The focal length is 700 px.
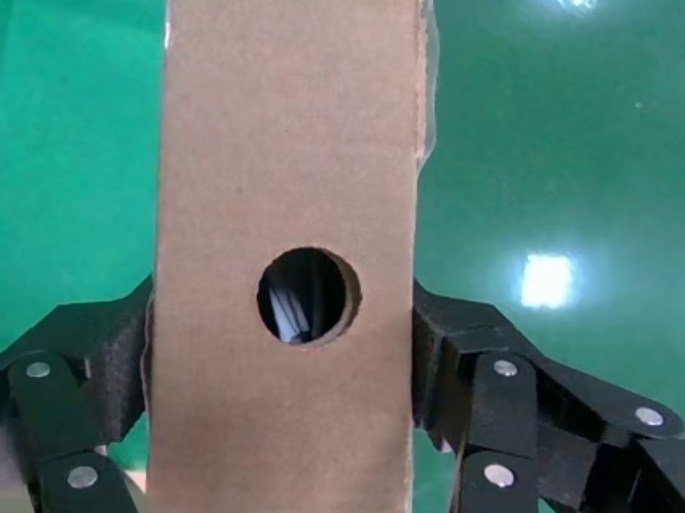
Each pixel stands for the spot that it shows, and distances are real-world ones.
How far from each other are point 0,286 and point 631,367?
0.614 metres

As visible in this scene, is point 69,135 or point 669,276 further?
point 669,276

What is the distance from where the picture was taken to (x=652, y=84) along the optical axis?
0.795 meters

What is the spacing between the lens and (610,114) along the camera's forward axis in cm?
77.0

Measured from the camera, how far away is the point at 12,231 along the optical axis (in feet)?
1.719

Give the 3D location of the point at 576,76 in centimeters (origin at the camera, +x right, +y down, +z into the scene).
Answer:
(23.5, -18.5, 75.5)

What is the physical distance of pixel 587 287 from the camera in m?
0.744

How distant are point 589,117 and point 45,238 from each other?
0.551 metres

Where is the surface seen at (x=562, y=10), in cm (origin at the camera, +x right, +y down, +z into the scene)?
(22.1, -25.2, 75.3)

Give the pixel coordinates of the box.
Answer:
(289, 153)

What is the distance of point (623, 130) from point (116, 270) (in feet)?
1.772

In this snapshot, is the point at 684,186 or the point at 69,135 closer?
the point at 69,135

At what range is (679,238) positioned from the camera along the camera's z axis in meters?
0.796

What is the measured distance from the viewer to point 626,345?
75.9cm

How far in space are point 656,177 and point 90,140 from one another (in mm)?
583

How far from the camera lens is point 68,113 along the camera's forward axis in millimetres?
550

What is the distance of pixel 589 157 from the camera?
755mm
